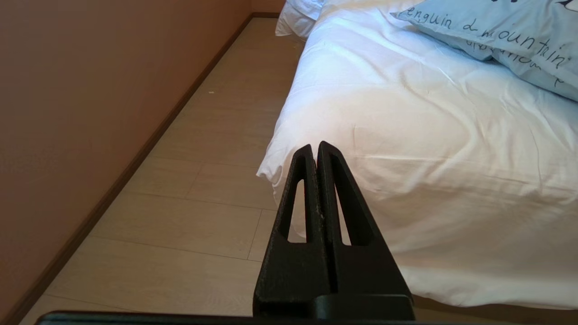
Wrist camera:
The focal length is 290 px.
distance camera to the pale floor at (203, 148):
130 centimetres.
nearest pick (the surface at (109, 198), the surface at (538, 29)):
The surface at (538, 29).
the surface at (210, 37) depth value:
180 centimetres.
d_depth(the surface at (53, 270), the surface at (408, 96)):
40 centimetres.
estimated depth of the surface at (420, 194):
44 centimetres.
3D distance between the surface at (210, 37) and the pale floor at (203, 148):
87 centimetres.
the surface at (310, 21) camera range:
123 centimetres.
